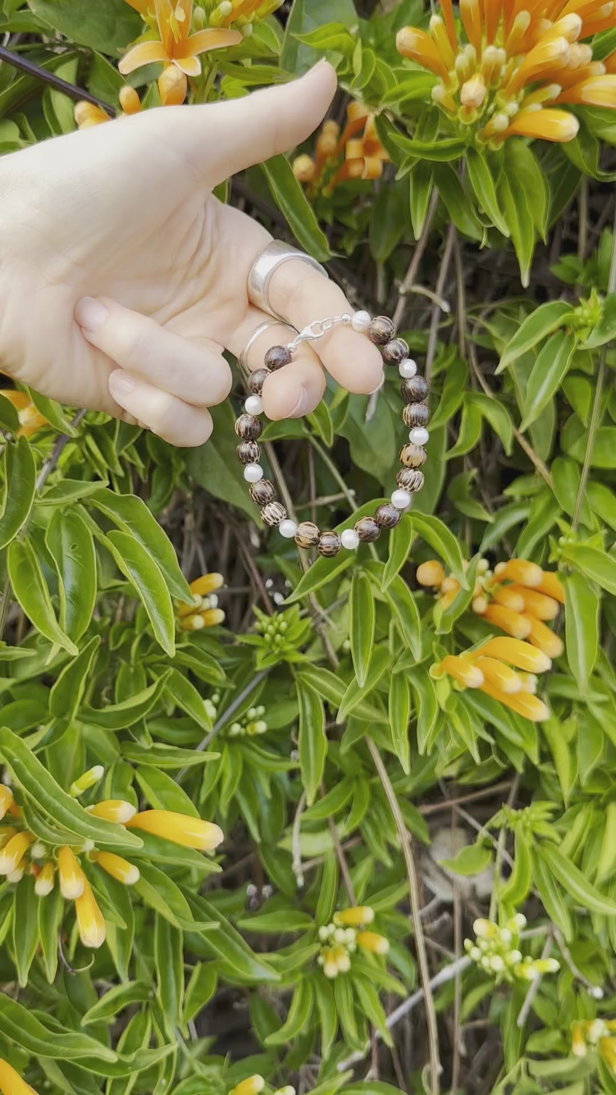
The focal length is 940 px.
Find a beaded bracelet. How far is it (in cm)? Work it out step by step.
Position in the image: (406, 453)
Edge pixels: (306, 546), (378, 315)
Size in pixels = sqrt((378 - 306)^2 + (546 - 315)^2) = 242 px
True size ≈ 7.3 cm
Depth = focal length * true size / size in pixels = 940 * 7.3 / 242 = 28.4 cm
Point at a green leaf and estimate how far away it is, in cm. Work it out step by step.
Position in the image: (73, 570)
Edge pixels: (67, 509), (80, 637)
Size in pixels = sqrt((80 - 67)^2 + (637 - 509)^2) = 129 px
True size ≈ 3.8 cm
Depth = focal length * true size / size in pixels = 940 * 3.8 / 129 = 27.7 cm
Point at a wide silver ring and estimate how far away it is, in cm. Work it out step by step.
Position in the image: (268, 267)
Edge pixels: (250, 299), (296, 247)
Size in pixels = sqrt((296 - 250)^2 + (299 - 247)^2) = 69 px
True size ≈ 2.2 cm
Depth = focal length * true size / size in pixels = 940 * 2.2 / 69 = 30.0 cm
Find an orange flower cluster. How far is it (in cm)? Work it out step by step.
Position in the image: (512, 616)
Edge pixels: (485, 560), (525, 717)
Size in pixels = sqrt((525 - 485)^2 + (717 - 560)^2) = 162 px
True size ≈ 5.5 cm
Depth = focal length * true size / size in pixels = 940 * 5.5 / 162 = 31.9 cm
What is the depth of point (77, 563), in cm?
27.4
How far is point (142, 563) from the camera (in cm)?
27.2
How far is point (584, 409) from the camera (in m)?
0.32
